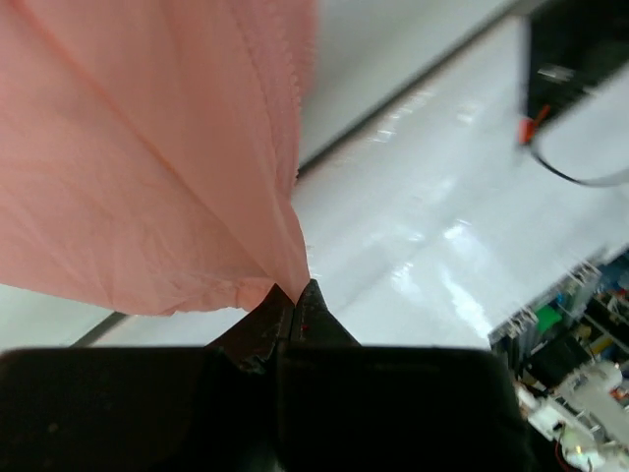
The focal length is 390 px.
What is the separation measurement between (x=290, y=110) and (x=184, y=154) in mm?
51

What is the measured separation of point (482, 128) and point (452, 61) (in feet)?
0.20

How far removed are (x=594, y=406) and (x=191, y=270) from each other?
853 mm

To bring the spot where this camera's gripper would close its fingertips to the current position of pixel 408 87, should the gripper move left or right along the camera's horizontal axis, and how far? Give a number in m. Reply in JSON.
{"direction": "right", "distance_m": 0.056}

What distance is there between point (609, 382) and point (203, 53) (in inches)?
34.64

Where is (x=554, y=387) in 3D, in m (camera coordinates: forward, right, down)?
(0.753, 0.474, 0.292)

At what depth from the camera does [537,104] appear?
0.842 feet

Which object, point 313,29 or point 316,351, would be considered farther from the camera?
point 313,29

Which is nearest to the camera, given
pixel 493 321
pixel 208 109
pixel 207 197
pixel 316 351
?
pixel 316 351

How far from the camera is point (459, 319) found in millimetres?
492

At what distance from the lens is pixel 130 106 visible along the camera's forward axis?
0.478 feet

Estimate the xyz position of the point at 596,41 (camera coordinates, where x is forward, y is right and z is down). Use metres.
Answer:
(0.241, 0.177, -0.124)

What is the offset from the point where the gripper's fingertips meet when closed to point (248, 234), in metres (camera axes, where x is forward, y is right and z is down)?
(0.032, -0.025, -0.019)

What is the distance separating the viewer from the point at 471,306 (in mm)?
479

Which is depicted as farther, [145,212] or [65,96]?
[145,212]

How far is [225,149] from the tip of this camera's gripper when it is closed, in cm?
6.6

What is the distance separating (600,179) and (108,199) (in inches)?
18.84

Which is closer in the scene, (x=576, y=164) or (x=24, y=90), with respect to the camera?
(x=24, y=90)

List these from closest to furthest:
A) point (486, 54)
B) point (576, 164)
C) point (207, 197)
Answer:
point (207, 197)
point (486, 54)
point (576, 164)

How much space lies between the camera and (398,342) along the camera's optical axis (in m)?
0.44

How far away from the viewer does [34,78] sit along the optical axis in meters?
0.13

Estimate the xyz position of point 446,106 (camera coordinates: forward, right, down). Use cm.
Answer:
(22.2, 7.7, -7.7)

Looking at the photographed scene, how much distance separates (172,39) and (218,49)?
16mm

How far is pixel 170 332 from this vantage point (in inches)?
9.28

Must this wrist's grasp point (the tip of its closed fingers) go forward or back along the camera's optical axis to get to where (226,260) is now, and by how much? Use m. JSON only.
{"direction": "forward", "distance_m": 0.044}

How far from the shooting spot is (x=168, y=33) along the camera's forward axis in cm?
13.5

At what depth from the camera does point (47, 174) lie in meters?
0.15
